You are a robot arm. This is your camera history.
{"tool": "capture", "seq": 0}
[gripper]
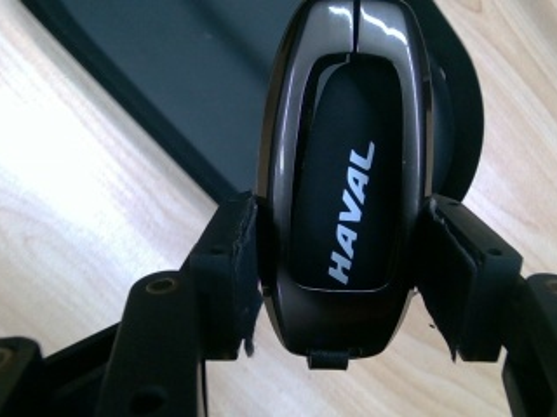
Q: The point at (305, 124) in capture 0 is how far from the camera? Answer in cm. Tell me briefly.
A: Around 7.8 centimetres.
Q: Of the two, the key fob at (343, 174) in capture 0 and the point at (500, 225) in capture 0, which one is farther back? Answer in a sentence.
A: The point at (500, 225) in capture 0 is more distant.
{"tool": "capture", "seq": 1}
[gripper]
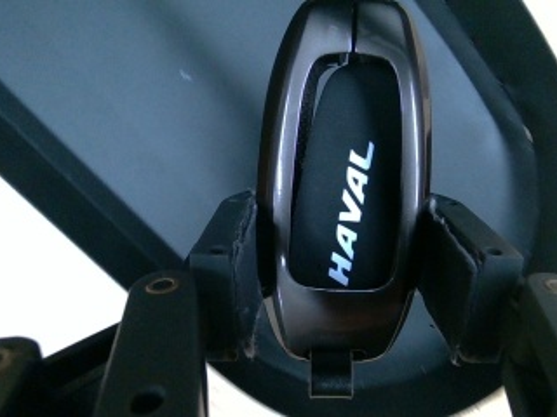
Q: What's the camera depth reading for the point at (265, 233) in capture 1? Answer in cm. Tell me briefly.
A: Roughly 8.3 centimetres.
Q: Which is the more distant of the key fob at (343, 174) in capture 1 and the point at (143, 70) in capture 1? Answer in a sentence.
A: The point at (143, 70) in capture 1 is more distant.
